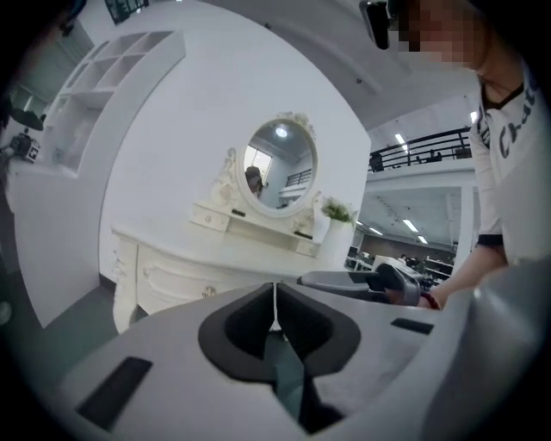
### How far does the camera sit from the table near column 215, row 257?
approx. 276 millimeters

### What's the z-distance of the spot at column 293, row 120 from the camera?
approx. 710 millimeters

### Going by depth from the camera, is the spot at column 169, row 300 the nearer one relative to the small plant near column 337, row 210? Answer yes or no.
yes

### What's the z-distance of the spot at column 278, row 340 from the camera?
approx. 823 millimeters

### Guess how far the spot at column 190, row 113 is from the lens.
approx. 547 millimeters

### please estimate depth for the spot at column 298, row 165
approx. 797 millimeters

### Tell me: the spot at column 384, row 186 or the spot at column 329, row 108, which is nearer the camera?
the spot at column 329, row 108

